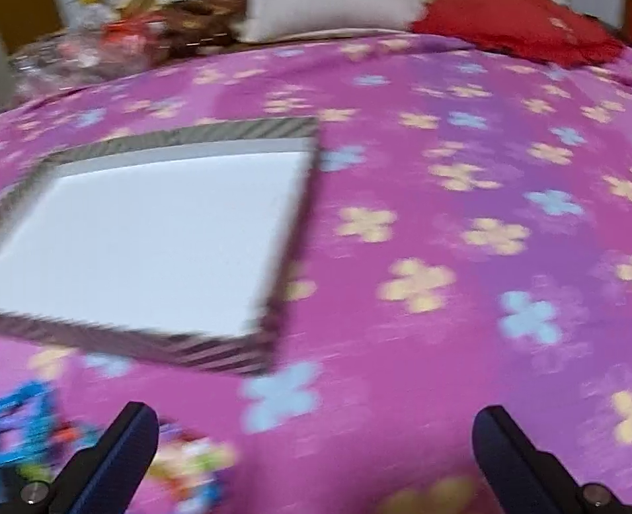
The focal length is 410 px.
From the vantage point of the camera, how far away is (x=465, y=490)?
5.81 inches

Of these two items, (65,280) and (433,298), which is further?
(65,280)

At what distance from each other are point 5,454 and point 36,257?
0.195 metres

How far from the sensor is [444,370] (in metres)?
0.193

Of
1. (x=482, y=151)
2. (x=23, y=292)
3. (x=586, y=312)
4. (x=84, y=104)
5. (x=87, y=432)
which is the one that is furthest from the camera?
(x=84, y=104)

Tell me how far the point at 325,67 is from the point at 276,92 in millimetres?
86

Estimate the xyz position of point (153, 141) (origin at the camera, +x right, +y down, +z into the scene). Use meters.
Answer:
(-0.162, -0.118, 0.373)

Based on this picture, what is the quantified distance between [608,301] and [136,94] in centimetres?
70.3

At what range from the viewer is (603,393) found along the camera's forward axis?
0.166m

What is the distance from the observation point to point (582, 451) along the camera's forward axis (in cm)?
14.8

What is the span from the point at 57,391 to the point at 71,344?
33mm

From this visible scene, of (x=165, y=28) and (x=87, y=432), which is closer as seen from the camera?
(x=87, y=432)

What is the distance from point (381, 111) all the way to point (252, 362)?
0.319 m

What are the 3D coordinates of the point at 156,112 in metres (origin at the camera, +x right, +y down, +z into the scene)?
(-0.223, -0.208, 0.516)

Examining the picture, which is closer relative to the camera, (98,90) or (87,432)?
(87,432)

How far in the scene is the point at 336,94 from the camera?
0.458 meters

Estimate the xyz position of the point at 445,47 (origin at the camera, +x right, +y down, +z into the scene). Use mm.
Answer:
(206, -338, 564)

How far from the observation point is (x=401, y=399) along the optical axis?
0.185 meters

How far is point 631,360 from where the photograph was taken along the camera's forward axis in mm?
175

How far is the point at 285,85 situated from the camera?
1.613 ft

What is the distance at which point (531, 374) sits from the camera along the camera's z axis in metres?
0.183

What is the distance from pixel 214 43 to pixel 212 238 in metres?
0.772

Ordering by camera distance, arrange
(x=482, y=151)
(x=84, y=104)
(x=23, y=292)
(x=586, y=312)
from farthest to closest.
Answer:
(x=84, y=104), (x=482, y=151), (x=23, y=292), (x=586, y=312)
